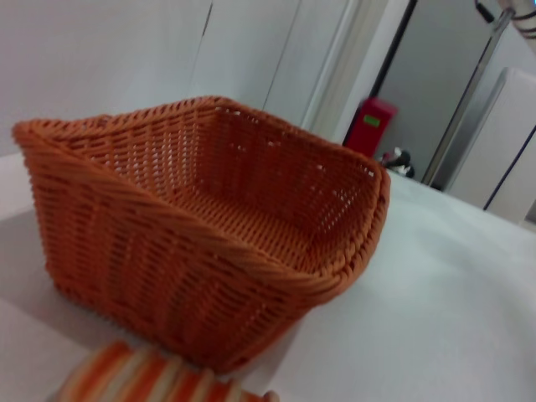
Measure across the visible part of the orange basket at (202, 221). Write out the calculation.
Real span ≈ 17.9 cm
Opposite edges: (19, 144), (345, 289)
Apparent span = √((345 - 19)² + (289 - 144)²) = 357 px
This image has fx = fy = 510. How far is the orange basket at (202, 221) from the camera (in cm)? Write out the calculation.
Depth = focal length × real span / apparent span = 510 × 17.9 / 357 = 25.6 cm
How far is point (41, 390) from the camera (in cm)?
24.7
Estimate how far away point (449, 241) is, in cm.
65.2
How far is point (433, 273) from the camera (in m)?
0.540
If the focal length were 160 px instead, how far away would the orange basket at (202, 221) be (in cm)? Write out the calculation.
Depth = focal length × real span / apparent span = 160 × 17.9 / 357 = 8.0 cm
